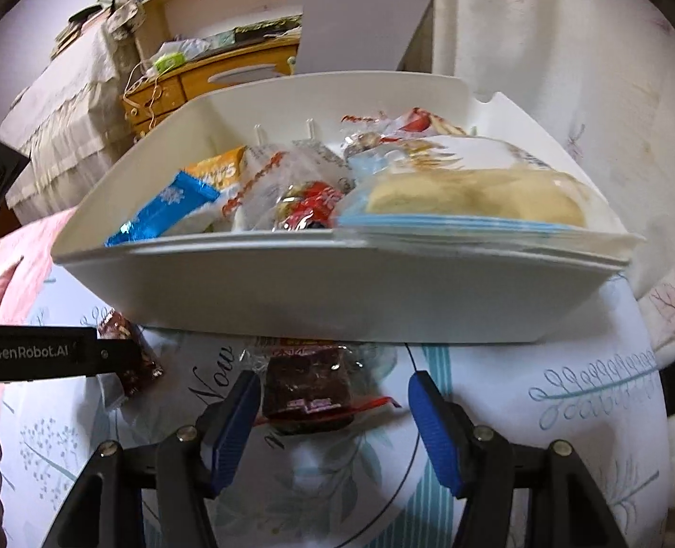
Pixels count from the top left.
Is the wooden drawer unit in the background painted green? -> No, it's yellowish-brown.
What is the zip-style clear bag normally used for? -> It is used for storing food and keeping it fresh.
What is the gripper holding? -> Nothing; its jaws are open.
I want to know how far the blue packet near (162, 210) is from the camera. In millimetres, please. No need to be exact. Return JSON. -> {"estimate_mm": 137}
